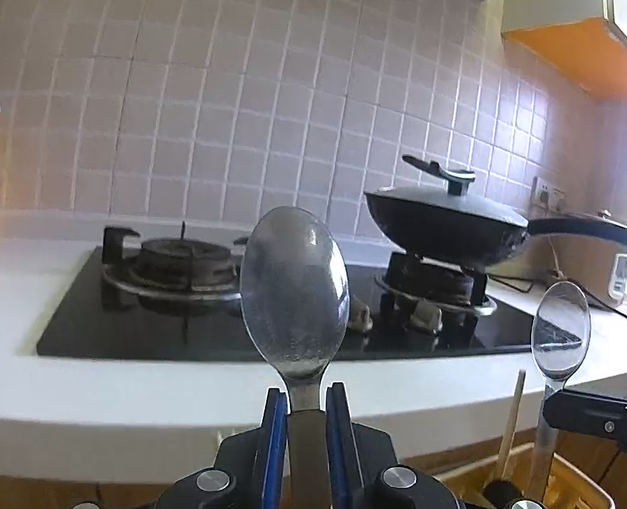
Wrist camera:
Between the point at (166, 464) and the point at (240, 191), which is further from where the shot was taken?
the point at (240, 191)
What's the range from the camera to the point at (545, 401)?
17.7 centimetres
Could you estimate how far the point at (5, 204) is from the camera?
64.3 centimetres
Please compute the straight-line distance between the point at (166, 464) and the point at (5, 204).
69.6 centimetres
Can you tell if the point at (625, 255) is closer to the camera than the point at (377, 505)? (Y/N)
N
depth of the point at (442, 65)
92.1 centimetres
